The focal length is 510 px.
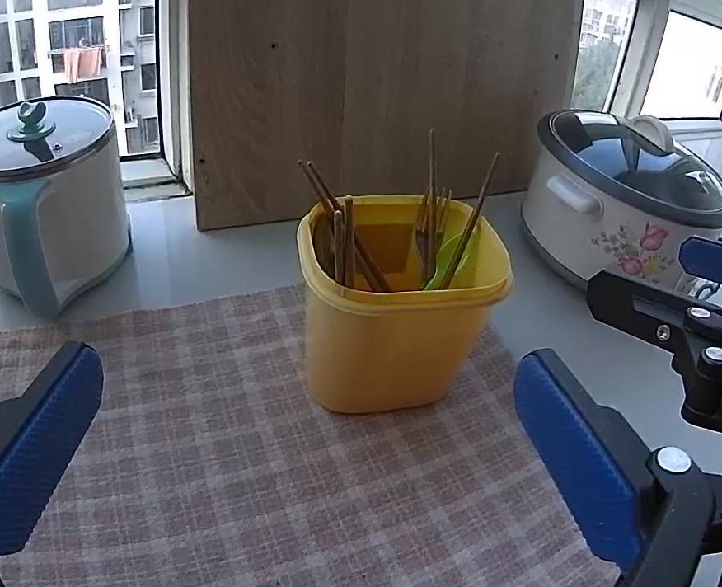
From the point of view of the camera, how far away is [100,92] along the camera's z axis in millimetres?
532

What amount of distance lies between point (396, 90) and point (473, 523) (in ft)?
1.517

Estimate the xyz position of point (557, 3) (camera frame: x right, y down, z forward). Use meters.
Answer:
(0.287, -0.385, 0.584)

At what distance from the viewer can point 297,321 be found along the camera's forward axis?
47.5 cm

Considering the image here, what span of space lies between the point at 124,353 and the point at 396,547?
10.73 inches

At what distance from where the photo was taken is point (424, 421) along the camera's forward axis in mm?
410

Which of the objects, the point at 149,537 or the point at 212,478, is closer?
the point at 149,537

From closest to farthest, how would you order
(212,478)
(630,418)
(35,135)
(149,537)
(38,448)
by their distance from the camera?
(38,448) < (149,537) < (212,478) < (35,135) < (630,418)

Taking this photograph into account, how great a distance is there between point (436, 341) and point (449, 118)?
0.371m

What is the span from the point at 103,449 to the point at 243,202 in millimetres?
322

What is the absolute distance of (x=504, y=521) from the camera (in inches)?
13.64

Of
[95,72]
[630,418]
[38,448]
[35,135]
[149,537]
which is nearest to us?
[38,448]

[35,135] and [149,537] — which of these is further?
[35,135]

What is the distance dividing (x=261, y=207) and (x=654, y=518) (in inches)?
21.48

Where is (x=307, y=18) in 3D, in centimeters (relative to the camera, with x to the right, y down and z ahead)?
(-5.2, -28.3, 46.9)

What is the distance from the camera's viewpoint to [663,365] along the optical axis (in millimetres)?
494

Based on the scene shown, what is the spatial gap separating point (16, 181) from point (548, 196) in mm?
532

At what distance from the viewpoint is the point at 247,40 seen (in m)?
0.458

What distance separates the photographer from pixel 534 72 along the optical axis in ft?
2.065

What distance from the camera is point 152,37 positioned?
1.688ft

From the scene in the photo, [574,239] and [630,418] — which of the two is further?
[574,239]

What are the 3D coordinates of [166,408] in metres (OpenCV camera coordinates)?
(-0.151, 0.096, 0.377)

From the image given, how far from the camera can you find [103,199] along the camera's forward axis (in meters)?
0.420
